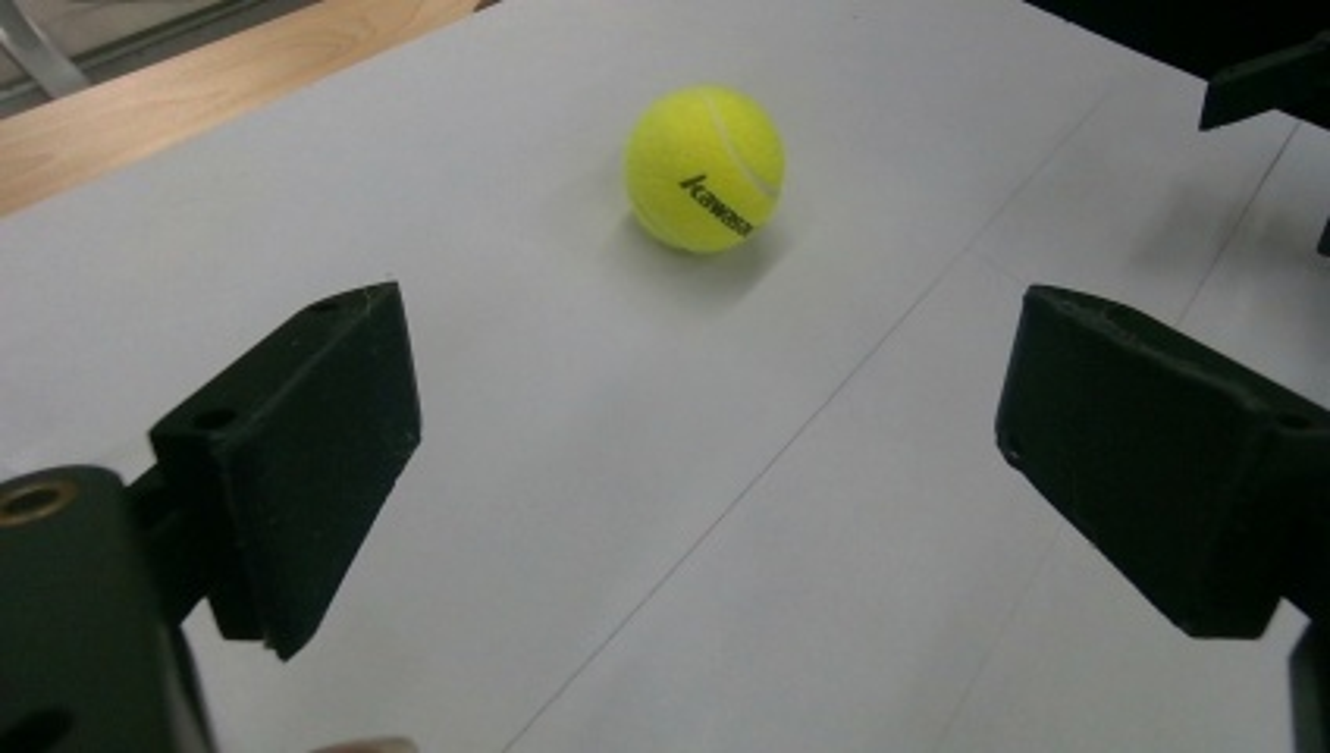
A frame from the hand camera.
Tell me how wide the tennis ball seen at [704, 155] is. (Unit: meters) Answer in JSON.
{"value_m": 0.06}
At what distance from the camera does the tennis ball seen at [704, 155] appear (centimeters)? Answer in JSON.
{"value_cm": 25}
